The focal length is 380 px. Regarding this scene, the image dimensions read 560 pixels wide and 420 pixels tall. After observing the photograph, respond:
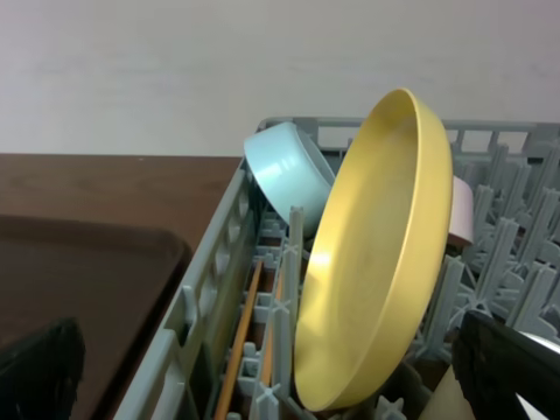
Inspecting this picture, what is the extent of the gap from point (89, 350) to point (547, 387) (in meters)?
0.308

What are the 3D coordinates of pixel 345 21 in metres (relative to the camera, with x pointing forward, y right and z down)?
(0.504, 0.087, -0.250)

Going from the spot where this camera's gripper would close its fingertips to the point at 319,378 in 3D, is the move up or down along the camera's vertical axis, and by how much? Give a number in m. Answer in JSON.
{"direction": "down", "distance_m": 0.067}

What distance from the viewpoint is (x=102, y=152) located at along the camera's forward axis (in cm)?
62.6

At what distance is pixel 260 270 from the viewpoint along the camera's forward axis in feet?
1.149

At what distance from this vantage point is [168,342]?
18.2 cm

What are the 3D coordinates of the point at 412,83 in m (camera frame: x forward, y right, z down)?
(0.538, 0.185, -0.178)

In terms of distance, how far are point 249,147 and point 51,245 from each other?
25.2 cm

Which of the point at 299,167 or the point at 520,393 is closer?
the point at 520,393

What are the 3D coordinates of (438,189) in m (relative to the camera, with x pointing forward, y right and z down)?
(0.141, 0.058, -0.007)

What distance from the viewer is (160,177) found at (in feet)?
1.823

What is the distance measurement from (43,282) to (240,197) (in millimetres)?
211

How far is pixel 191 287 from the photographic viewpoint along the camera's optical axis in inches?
8.46

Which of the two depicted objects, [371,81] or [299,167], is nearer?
[299,167]

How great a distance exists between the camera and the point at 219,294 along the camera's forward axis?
10.42 inches

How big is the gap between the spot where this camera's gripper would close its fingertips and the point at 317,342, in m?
0.183

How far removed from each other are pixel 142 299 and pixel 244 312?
4.01 inches

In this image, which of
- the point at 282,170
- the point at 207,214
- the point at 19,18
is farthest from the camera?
the point at 19,18

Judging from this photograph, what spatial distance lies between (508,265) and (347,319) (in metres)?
0.194

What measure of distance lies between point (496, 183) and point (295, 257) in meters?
0.345

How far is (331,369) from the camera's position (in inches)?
9.12

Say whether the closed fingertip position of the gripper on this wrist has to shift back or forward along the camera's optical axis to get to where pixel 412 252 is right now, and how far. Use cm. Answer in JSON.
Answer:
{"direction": "forward", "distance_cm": 3.5}

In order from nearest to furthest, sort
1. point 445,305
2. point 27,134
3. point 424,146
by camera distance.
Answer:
point 424,146, point 445,305, point 27,134

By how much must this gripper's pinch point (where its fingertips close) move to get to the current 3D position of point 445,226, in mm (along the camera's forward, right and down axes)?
(42, 63, -28)

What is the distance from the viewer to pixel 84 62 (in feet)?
1.812

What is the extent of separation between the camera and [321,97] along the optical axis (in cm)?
55.6

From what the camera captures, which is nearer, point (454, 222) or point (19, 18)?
point (454, 222)
